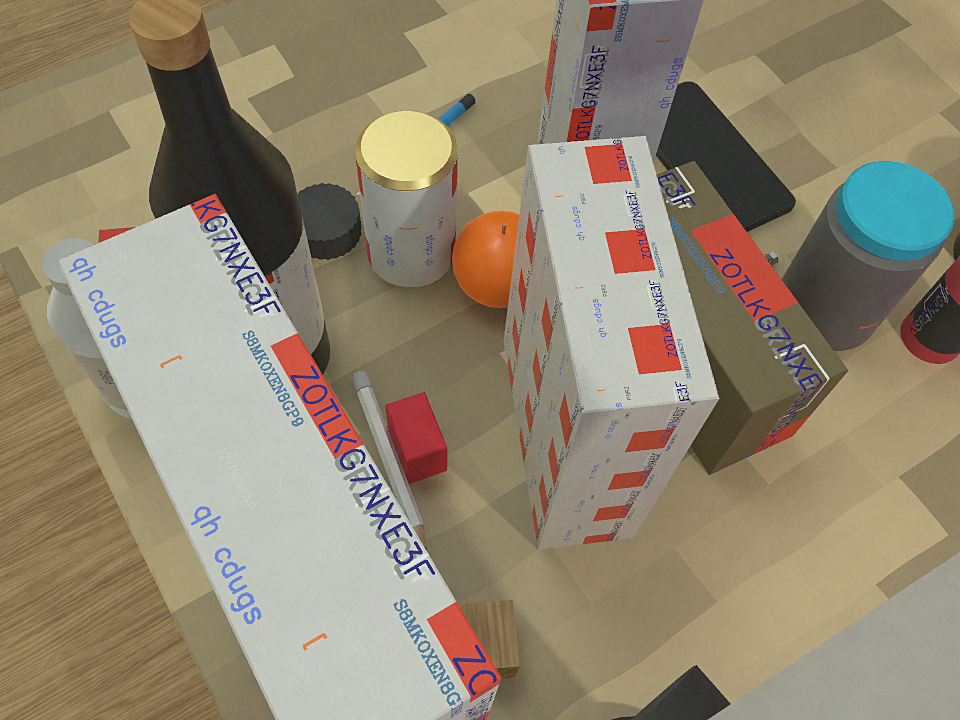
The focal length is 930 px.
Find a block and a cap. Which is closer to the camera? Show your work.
Block: pixel (417, 437), depth ≈ 58.5 cm
Cap: pixel (330, 220), depth ≈ 68.2 cm
Depths: 58.5 < 68.2
Closer: block
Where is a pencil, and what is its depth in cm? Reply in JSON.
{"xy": [388, 452], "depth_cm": 61.4}
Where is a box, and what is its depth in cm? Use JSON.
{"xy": [600, 341], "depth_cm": 42.7}
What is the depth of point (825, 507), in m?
0.618
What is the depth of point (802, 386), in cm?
54.6
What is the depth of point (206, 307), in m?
0.323
